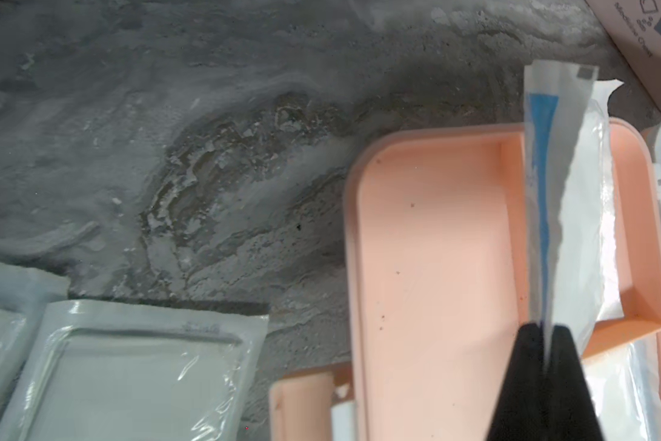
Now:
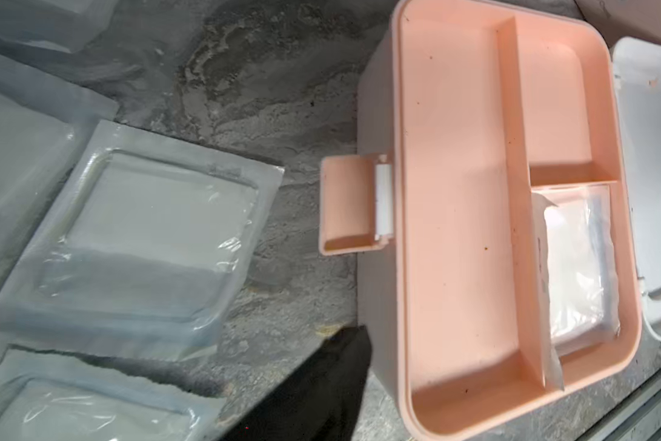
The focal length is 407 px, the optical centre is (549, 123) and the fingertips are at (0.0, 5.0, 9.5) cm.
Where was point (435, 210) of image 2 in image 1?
[427, 411]
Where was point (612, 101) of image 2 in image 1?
[655, 217]
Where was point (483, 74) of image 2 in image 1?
[483, 204]
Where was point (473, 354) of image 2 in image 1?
out of view
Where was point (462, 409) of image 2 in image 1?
out of view
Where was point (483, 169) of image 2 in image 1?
[489, 336]
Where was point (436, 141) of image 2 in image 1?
[422, 319]
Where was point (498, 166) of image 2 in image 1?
[508, 329]
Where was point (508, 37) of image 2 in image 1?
[511, 157]
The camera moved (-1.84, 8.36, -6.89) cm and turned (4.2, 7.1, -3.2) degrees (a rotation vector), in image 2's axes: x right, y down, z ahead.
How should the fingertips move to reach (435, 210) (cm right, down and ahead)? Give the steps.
Same point in image 1: (427, 411)
Lens distortion: small
With the camera's turn undone = (427, 411) rotated by (-4.2, -7.1, 3.2) degrees = (341, 465)
Parallax in y = 465 − 210 = 255 px
Pixels from centre = 465 − 123 = 342 px
Depth = (focal length × move down − pixels from centre × move ahead) / parallax = (407 × 8.36 − 342 × (-6.89)) / 255 = (3402.52 − (-2356.38)) / 255 = 5758.9 / 255 = 22.6 cm
Right of the camera ≈ -6.3 cm
Down from the camera ≈ 4.5 cm
Offset = (right, down, depth) − fingertips = (-6.3, 4.5, 22.6) − (0.0, 5.0, 9.5) = (-6.3, -0.5, 13.1) cm
Is that point where the fingertips would close? no
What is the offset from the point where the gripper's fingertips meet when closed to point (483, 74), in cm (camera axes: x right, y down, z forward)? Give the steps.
Same point in image 1: (483, 204)
Lens distortion: small
With the camera's turn undone = (483, 204) rotated by (-4.2, -7.1, 3.2) degrees = (423, 233)
Parallax in y = 233 − 74 = 159 px
Pixels from centre = 233 − 123 = 110 px
Depth = (focal length × move down − pixels from centre × move ahead) / parallax = (407 × 8.36 − 110 × (-6.89)) / 159 = (3402.52 − (-757.9)) / 159 = 4160.42 / 159 = 26.2 cm
Right of the camera ≈ -4.2 cm
Down from the camera ≈ -2.9 cm
Offset = (right, down, depth) − fingertips = (-4.2, -2.9, 26.2) − (0.0, 5.0, 9.5) = (-4.2, -7.9, 16.7) cm
Is that point where the fingertips would close? no
